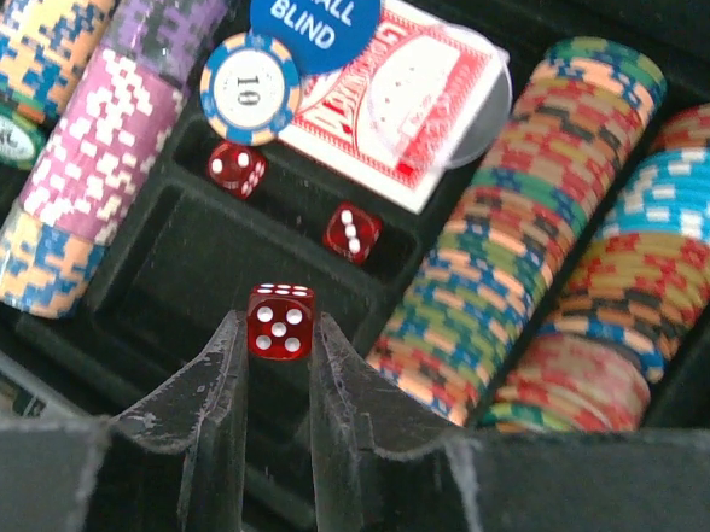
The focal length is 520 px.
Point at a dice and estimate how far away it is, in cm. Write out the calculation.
Position in the image: (280, 304)
Opposite edges: (277, 360), (284, 284)
Size in pixels = sqrt((284 - 277)^2 + (360 - 284)^2) = 76 px
True size: about 2.1 cm
Depth = focal length * true size / size in pixels = 520 * 2.1 / 76 = 14.4 cm
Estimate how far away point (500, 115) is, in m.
0.18
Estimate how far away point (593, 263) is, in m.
0.17
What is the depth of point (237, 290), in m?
0.22
